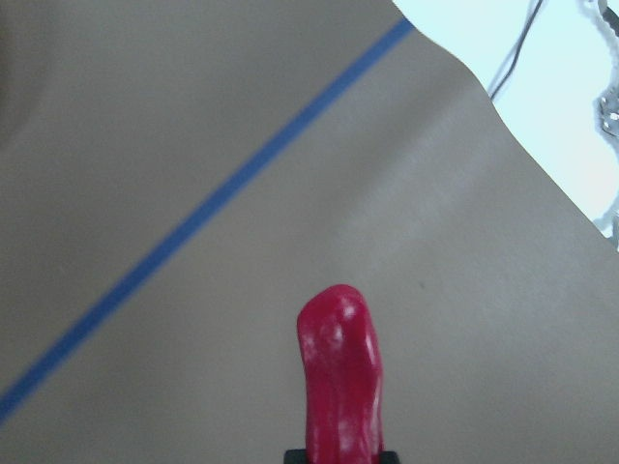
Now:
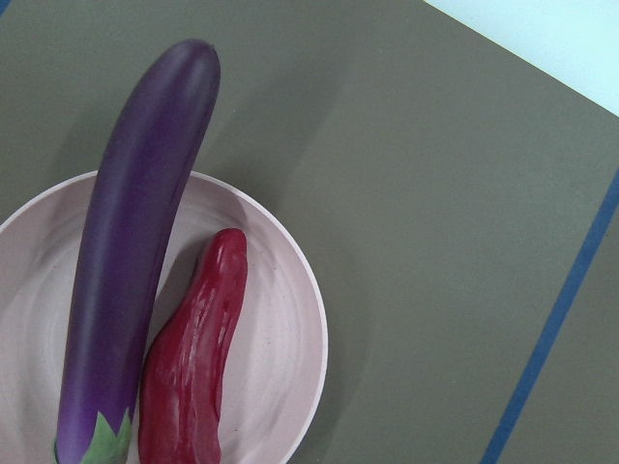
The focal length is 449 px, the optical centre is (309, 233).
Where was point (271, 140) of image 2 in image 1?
out of view
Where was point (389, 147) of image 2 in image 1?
out of view
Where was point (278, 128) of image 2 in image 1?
out of view
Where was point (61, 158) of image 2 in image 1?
out of view
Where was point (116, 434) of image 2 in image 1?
out of view
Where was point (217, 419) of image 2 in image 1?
out of view
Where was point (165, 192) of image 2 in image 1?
out of view
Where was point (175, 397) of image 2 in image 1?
out of view
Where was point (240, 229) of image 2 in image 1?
out of view
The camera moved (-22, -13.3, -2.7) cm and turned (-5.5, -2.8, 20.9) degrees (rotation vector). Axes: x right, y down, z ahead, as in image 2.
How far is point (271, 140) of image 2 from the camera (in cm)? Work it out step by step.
Match in image 1: out of view, so can't triangulate
Depth ≈ 28.2 cm
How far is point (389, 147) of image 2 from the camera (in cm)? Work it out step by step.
Match in image 1: out of view, so can't triangulate
Depth ≈ 28.7 cm
